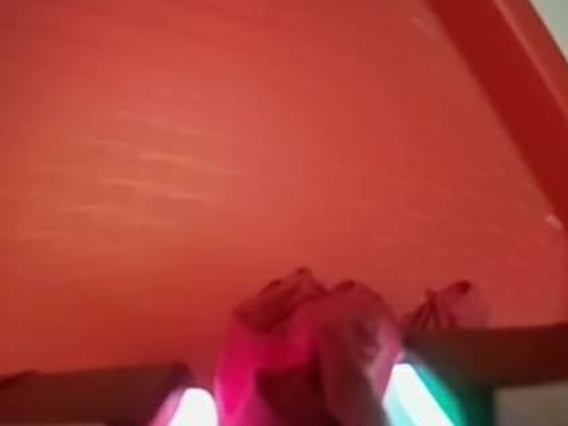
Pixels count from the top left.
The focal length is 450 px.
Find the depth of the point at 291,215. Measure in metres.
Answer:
0.118 m.
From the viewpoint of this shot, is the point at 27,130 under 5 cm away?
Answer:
No.
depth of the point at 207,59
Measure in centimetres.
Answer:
11.5 cm.
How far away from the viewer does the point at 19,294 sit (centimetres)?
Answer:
10.5 cm.
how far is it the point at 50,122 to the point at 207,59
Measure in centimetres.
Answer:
4.1 cm.
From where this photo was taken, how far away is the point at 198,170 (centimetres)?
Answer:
11.4 cm.
